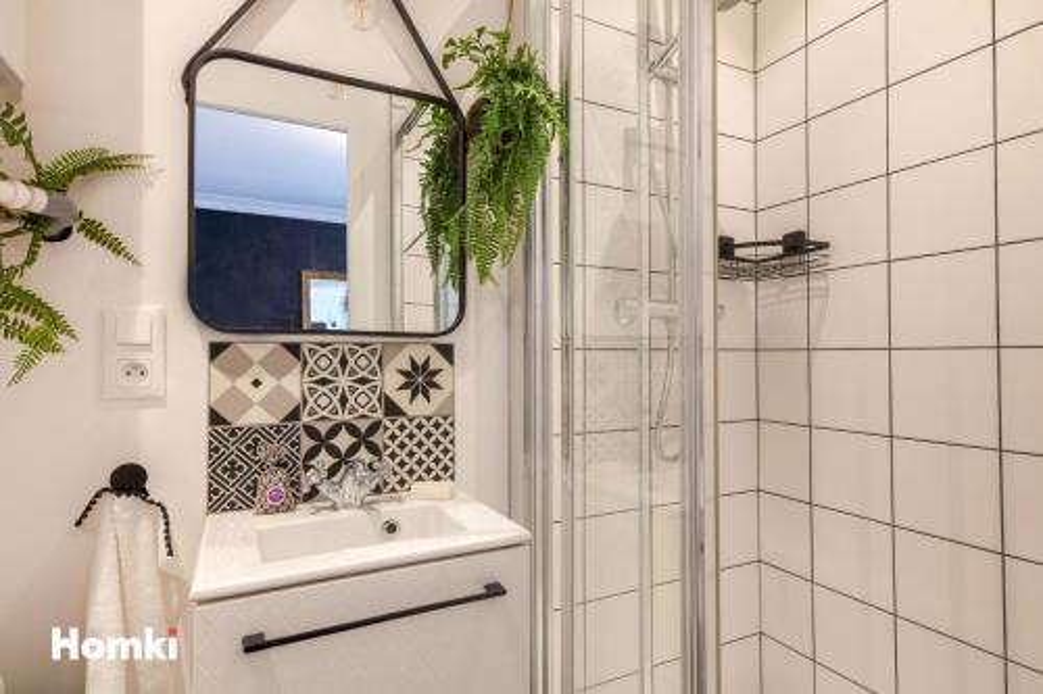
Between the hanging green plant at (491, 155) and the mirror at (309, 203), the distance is 1.2 feet.
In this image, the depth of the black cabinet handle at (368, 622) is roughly 3.5 feet.
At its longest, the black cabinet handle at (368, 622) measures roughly 1.3 feet.
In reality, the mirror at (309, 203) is 2.0 feet wide.
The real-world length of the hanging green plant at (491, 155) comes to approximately 1.7 feet.
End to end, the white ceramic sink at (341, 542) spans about 1.9 feet.
